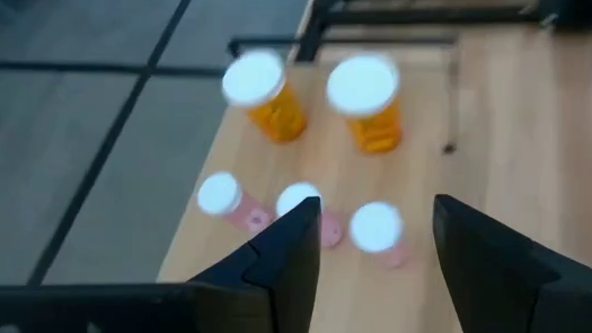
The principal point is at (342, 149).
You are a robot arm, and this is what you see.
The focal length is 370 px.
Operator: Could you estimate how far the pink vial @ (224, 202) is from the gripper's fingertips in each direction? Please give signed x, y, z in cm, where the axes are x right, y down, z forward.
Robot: (-8.2, 1.3, 11.1)
